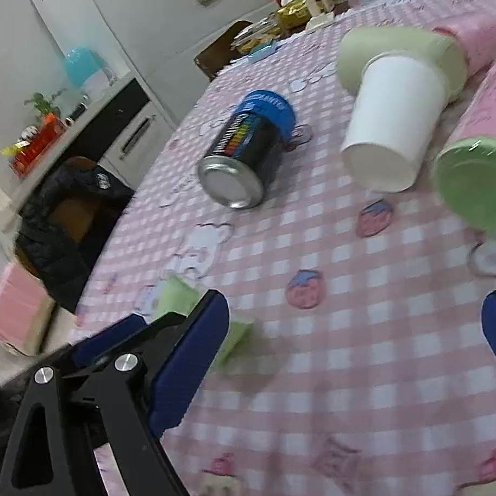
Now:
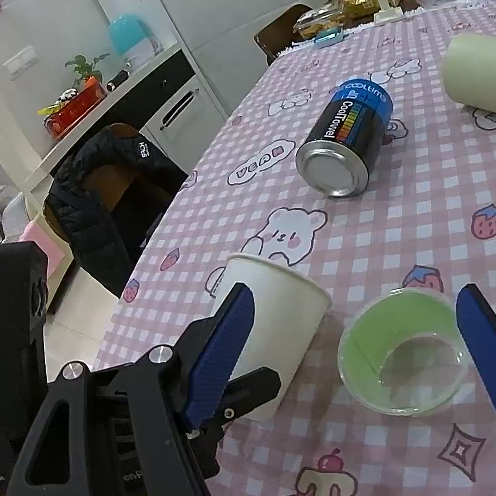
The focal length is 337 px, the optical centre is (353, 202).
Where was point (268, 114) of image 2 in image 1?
[199, 135]
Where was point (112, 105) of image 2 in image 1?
[72, 139]
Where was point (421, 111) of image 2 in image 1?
[328, 112]
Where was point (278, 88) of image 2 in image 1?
[212, 107]
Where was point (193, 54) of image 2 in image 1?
[146, 81]
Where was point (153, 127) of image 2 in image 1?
[112, 157]
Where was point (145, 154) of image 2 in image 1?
[104, 184]
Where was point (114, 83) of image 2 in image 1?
[72, 117]
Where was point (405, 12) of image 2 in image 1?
[335, 16]
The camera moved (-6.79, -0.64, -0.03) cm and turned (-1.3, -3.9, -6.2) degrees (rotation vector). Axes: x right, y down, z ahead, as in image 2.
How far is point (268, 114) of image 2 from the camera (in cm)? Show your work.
Match in image 1: (199, 135)
Lens distortion: too large to triangulate
Depth by eye: about 51.6 cm
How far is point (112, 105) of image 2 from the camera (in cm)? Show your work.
Match in image 1: (72, 139)
Lens distortion: too large to triangulate
Depth by eye: about 95.6 cm
